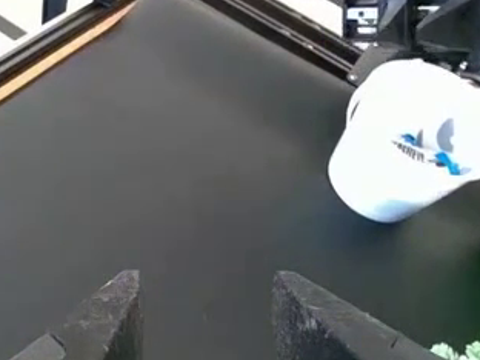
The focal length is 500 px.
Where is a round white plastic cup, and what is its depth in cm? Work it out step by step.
Position in the image: (413, 96)
Opposite edges: (375, 72), (440, 198)
Span in pixels = √((440 - 375)² + (198 - 72)²) = 142 px
Real span ≈ 14.8 cm
Depth = focal length · real span / span in pixels = 500 · 14.8 / 142 = 52.1 cm
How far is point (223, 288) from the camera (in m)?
0.46
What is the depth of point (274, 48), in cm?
68.5
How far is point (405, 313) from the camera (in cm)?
49.0
